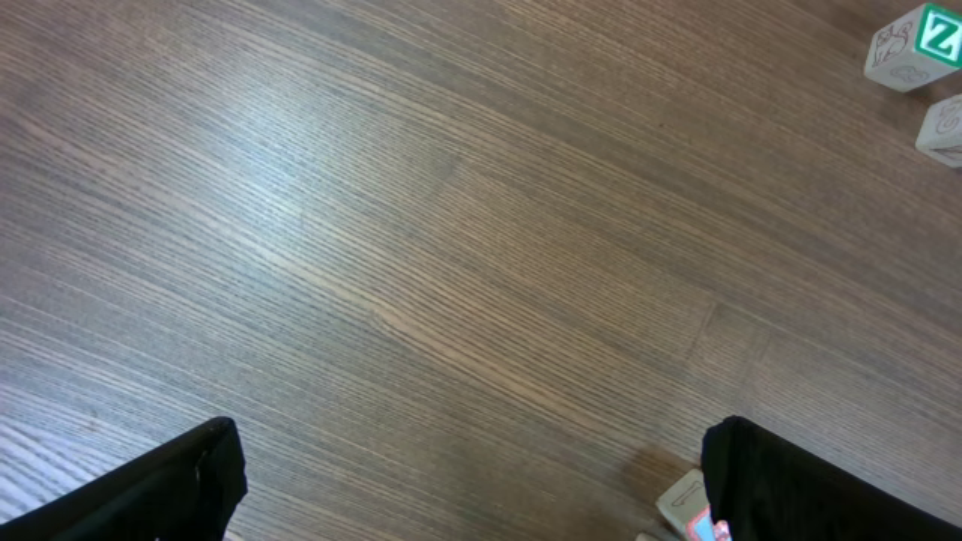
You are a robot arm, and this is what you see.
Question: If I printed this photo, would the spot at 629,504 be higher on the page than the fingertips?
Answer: No.

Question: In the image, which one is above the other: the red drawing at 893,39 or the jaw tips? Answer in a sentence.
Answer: In the image, the red drawing at 893,39 is above the jaw tips.

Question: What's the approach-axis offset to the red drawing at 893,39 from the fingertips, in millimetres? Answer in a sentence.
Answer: Looking down the gripper's axis, the fingertips are behind the red drawing at 893,39 by 237 mm.

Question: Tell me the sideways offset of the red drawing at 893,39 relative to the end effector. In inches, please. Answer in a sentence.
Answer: The lateral offset of the red drawing at 893,39 from the gripper fingertips is 9.3 in right.

